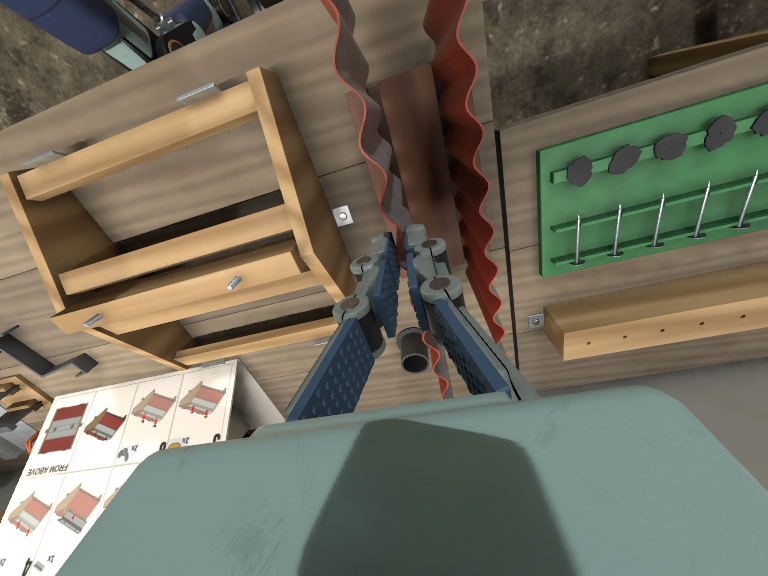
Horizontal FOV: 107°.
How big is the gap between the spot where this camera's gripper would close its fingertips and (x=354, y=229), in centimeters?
21.3

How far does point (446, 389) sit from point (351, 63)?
0.789ft

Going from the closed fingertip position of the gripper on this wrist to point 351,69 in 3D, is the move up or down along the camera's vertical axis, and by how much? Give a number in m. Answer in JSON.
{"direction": "up", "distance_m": 0.108}

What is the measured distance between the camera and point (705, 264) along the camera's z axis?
0.373m

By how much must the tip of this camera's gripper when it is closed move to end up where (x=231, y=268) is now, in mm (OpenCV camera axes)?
(-153, -1, 99)

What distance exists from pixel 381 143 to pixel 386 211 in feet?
0.297

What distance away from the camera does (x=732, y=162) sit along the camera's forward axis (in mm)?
300

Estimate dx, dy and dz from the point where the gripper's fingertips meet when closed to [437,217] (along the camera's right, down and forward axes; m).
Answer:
(0.048, -0.061, 0.146)

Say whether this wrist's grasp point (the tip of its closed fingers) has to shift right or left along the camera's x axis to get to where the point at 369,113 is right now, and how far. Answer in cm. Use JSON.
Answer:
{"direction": "left", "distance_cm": 1.8}

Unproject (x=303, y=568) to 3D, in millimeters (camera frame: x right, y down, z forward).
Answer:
(-9, 33, 34)

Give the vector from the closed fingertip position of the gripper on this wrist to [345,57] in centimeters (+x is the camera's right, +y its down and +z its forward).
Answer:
(-3.0, -9.7, -2.7)

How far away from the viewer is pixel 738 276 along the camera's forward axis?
359 mm

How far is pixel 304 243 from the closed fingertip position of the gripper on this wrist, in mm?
135

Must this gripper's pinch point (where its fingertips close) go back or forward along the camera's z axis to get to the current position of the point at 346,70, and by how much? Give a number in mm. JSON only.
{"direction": "back", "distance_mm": 18}

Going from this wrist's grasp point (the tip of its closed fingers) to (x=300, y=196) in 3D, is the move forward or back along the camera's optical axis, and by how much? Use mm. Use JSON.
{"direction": "forward", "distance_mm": 102}

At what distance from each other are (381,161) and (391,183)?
82mm

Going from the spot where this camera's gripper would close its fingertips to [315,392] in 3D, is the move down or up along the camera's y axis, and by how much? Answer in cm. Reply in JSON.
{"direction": "down", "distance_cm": 4.7}

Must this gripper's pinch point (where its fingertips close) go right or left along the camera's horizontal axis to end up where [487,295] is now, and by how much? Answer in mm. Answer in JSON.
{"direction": "right", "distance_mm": 84}

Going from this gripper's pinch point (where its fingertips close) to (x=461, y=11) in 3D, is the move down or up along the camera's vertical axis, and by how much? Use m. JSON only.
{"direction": "up", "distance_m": 0.127}

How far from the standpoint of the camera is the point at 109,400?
52.9 centimetres
